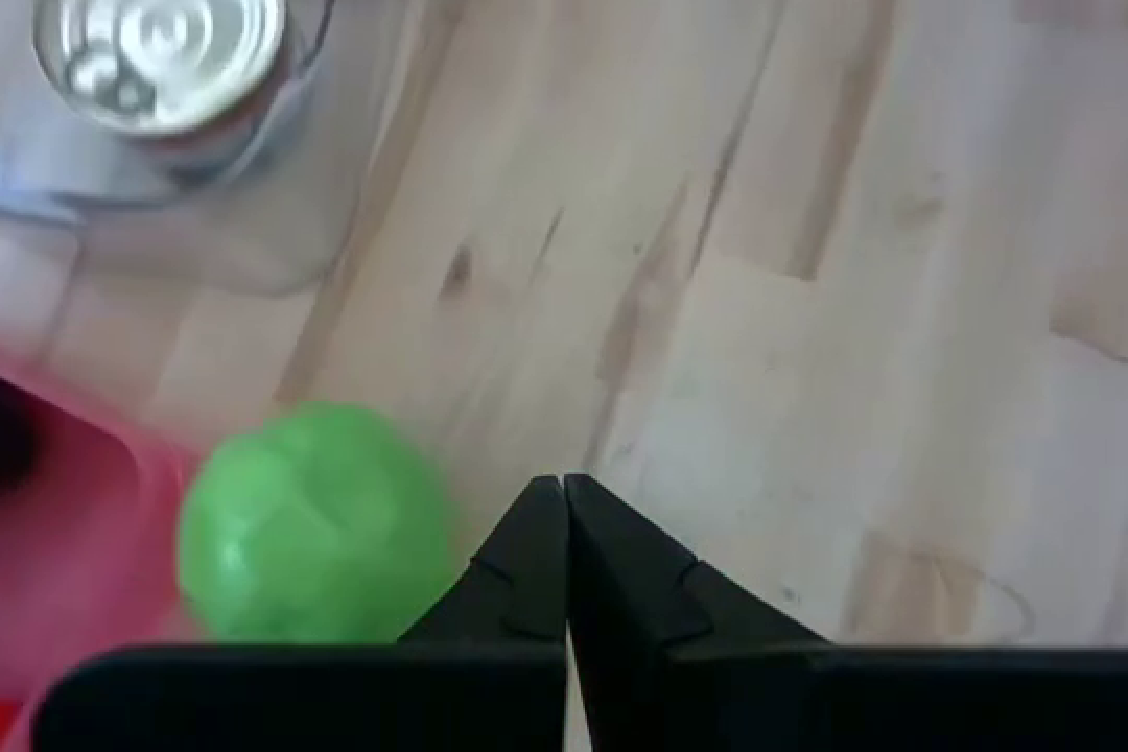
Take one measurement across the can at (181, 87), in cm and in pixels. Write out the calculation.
Physical span ~ 7.4 cm
Endpoints: (55, 87), (280, 87)
Apparent span = 280 - 55 = 225 px
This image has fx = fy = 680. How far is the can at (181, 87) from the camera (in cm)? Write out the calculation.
Depth = focal length * physical span / apparent span = 680 * 7.4 / 225 = 22.4 cm
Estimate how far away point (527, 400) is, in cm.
25.0
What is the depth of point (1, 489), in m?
0.234
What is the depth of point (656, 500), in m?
0.244
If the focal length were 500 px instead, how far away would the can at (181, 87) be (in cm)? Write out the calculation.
Depth = focal length * physical span / apparent span = 500 * 7.4 / 225 = 16.4 cm
